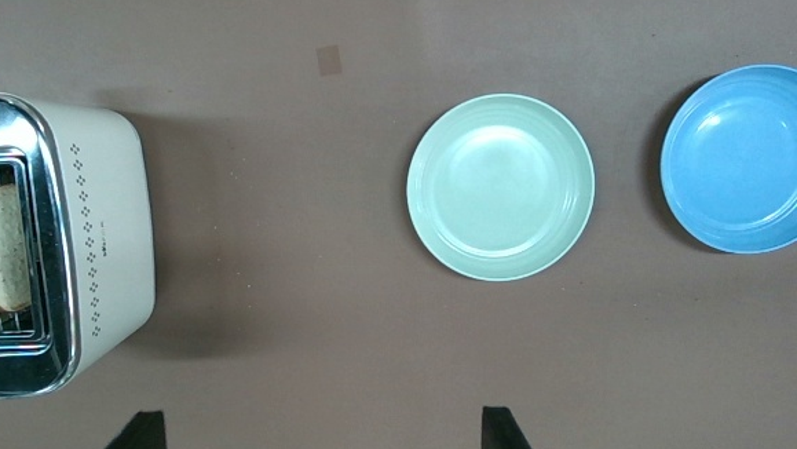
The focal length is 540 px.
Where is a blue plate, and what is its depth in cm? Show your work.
Pixel: (734, 159)
Edge pixels: (728, 72), (728, 252)
Apparent size = 252 - 72 = 180 px
True size: about 19.0 cm
Distance = focal length * true size / apparent size = 540 * 19.0 / 180 = 57.0 cm
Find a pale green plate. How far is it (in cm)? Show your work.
Pixel: (500, 186)
Edge pixels: (406, 188), (595, 188)
Apparent size = 595 - 406 = 189 px
True size: about 20.1 cm
Distance = focal length * true size / apparent size = 540 * 20.1 / 189 = 57.4 cm
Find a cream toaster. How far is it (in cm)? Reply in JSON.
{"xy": [103, 229], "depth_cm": 47.8}
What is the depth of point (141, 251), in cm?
55.4
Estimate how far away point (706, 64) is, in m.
0.566
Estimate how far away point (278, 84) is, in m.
0.578
